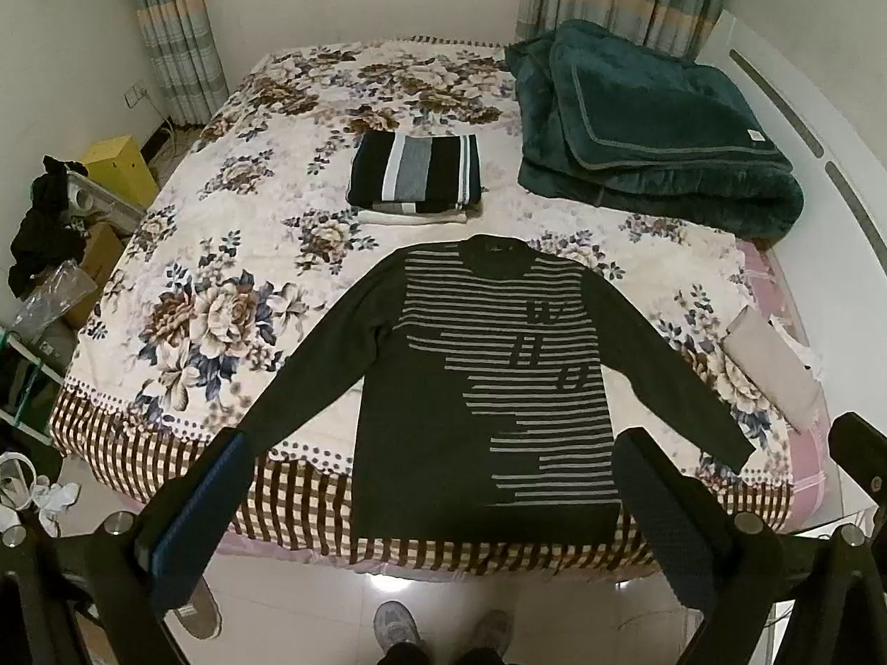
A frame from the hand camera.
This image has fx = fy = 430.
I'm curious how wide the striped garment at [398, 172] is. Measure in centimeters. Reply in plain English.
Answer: Roughly 29.5 centimetres.
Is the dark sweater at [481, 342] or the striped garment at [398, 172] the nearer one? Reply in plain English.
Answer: Should be the dark sweater.
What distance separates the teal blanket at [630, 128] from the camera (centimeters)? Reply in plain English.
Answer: Somewhere near 86.5 centimetres.
